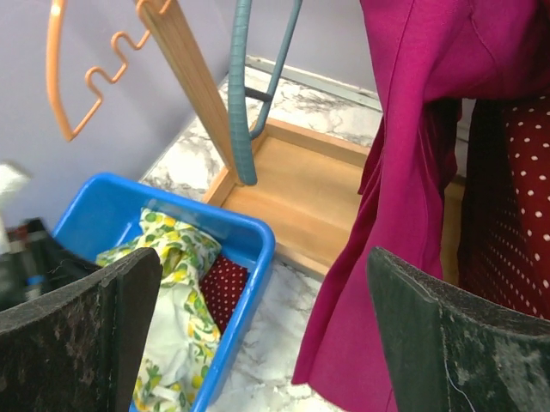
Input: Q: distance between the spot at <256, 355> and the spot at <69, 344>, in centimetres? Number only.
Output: 54.7
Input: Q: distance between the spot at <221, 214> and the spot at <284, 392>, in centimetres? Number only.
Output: 28.6
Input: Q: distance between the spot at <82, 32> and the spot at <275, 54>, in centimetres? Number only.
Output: 40.8
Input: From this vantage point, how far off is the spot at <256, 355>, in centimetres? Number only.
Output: 59.1
